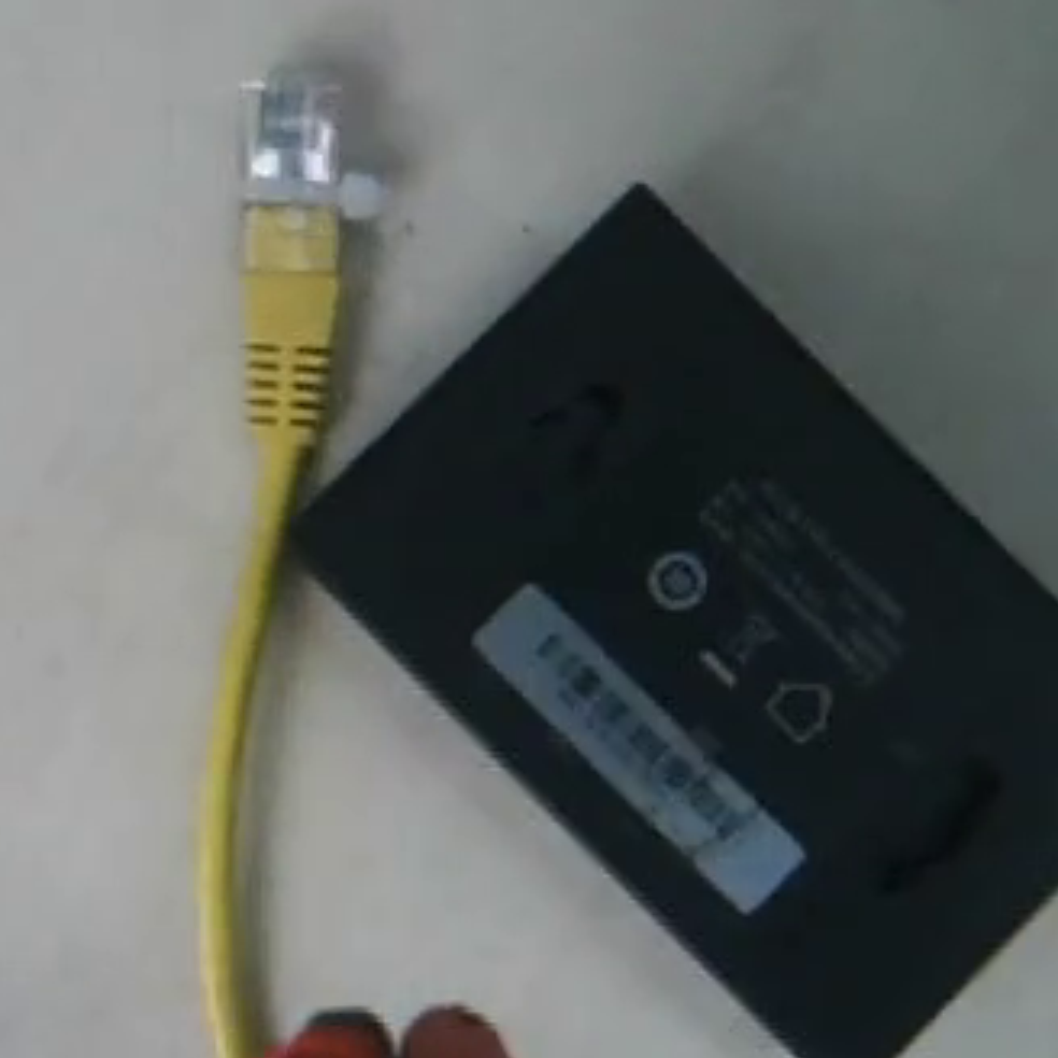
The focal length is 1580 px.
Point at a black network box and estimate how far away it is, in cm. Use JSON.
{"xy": [633, 540], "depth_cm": 16.5}
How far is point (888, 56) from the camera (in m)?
0.19
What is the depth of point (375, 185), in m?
0.18
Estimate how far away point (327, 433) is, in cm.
18.6
